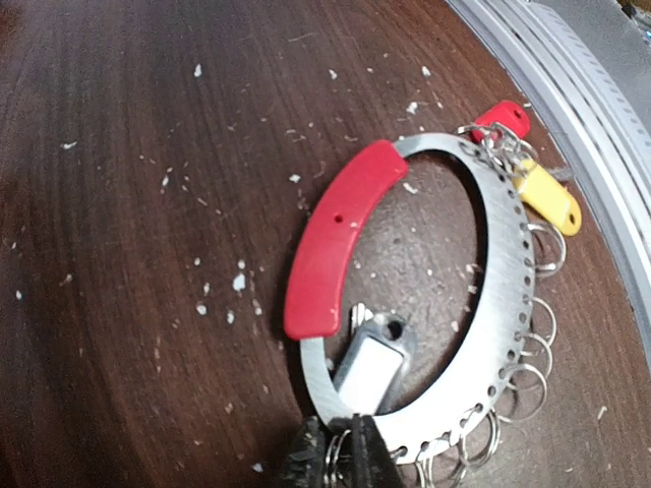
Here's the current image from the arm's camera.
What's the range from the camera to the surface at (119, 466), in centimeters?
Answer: 8.3cm, roughly.
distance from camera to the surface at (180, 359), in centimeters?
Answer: Somewhere near 9.9cm.
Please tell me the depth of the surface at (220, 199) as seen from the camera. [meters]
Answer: I'd say 0.119m.
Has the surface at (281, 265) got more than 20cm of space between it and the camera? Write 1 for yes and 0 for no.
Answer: 0
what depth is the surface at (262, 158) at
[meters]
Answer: It's about 0.127m away.
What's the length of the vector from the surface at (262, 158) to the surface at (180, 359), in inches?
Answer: 3.1in or so.
